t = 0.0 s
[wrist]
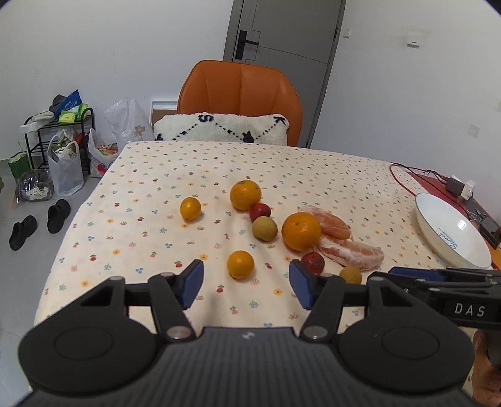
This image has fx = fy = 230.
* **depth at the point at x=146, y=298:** 9.1 cm
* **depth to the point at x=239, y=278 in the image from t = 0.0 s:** 20.8 cm
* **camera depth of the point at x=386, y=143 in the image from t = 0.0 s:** 117.2 cm
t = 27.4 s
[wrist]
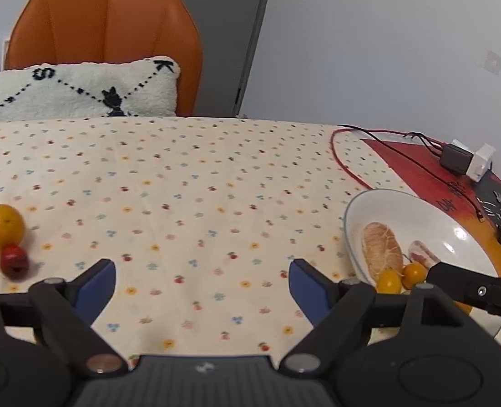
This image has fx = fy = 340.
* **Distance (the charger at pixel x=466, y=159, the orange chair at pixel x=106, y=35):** 86.4 cm
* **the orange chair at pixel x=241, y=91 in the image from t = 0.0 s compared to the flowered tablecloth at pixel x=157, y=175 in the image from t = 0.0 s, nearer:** the flowered tablecloth
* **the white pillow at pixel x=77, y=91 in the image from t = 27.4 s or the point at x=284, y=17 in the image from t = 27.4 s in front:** the white pillow at pixel x=77, y=91 in the image from t = 27.4 s
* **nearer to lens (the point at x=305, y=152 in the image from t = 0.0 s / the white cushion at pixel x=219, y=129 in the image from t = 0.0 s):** the point at x=305, y=152 in the image from t = 0.0 s
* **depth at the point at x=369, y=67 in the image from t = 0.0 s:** 120.2 cm
